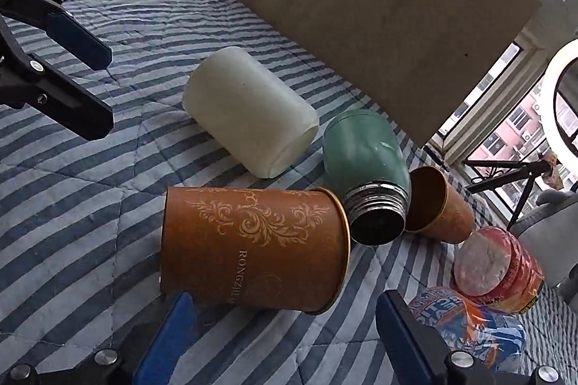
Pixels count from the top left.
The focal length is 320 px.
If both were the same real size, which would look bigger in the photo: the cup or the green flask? the cup
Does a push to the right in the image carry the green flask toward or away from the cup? away from
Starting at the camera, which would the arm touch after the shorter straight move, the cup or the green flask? the cup
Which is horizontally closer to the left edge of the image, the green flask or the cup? the cup
